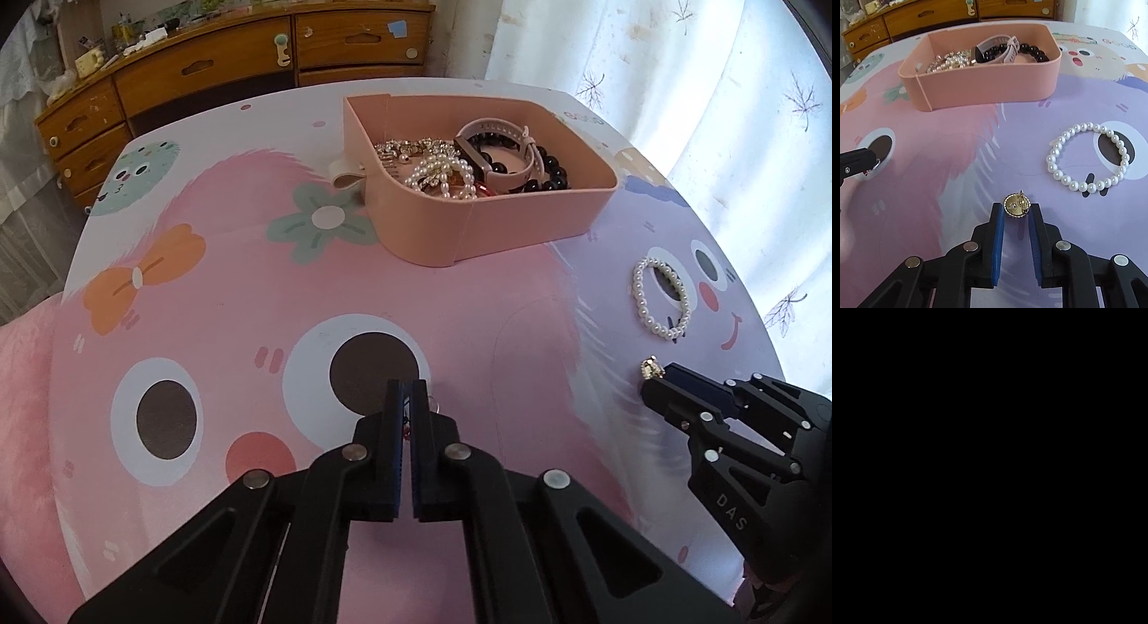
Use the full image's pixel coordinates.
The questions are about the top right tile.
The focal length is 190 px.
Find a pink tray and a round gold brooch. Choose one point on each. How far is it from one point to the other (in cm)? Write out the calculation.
Pink tray: pixel (991, 87), depth ~ 17.4 cm
Round gold brooch: pixel (1016, 205), depth ~ 13.1 cm
Offset in the image plane ~ 10.7 cm
Depth offset = 17.4 - 13.1 = 4.3 cm
Straight-line distance = sqrt(offset in the image plane**2 + depth offset**2) = sqrt(10.7**2 + 4.3**2) = 11.5 cm
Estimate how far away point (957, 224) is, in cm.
13.2
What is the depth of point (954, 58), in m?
0.206
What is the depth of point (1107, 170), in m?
0.150
